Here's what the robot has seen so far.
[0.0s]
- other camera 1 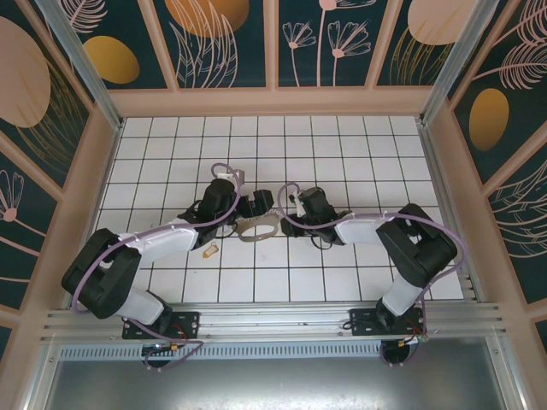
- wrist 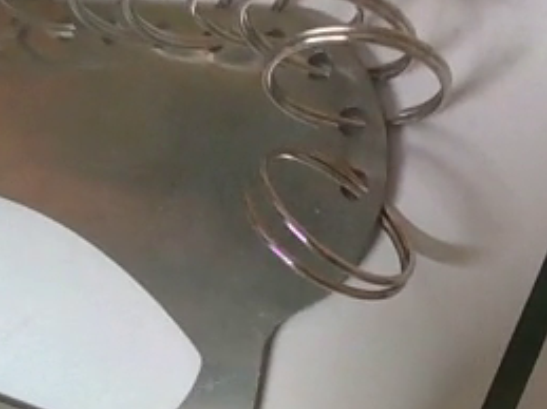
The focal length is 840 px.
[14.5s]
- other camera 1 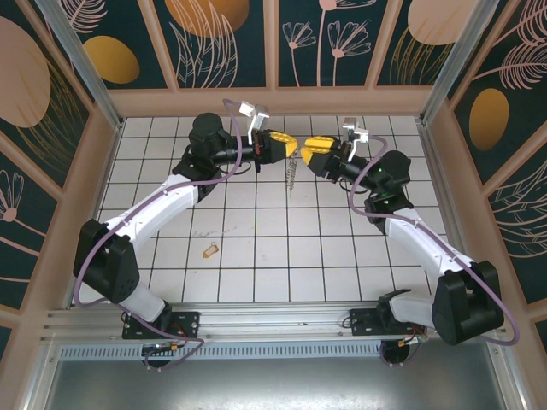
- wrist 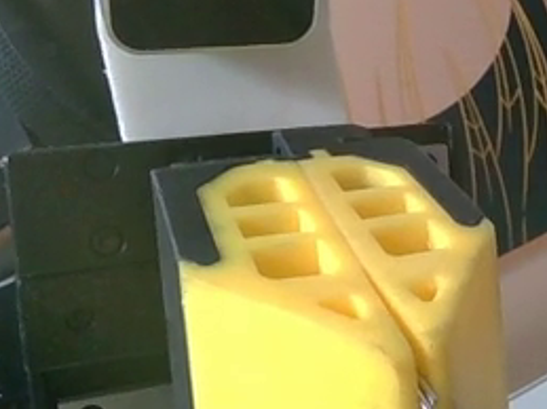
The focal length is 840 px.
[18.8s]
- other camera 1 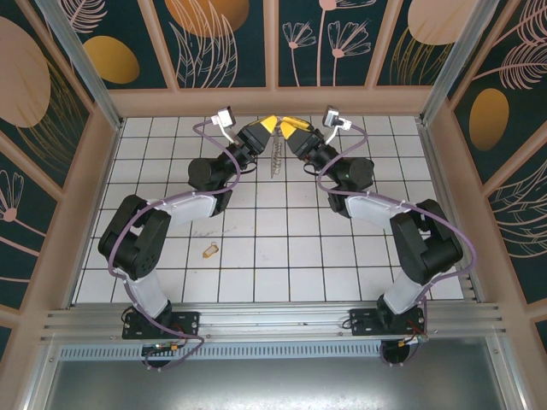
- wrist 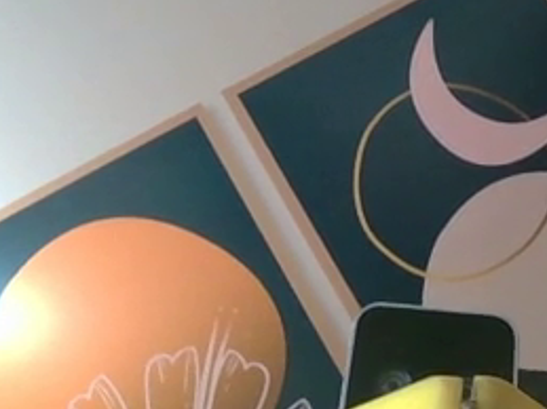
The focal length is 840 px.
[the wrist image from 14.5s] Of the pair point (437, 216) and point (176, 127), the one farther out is point (176, 127).
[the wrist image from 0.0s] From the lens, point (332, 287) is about 0.111 metres away.
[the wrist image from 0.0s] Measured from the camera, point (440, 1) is 0.108 metres away.
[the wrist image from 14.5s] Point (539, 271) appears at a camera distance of 0.839 metres.
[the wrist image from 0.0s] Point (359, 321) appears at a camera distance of 0.109 metres.
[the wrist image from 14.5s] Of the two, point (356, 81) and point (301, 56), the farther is point (356, 81).
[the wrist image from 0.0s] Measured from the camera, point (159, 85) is 0.131 metres away.
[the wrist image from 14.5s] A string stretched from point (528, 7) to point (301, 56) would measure 0.687 metres.
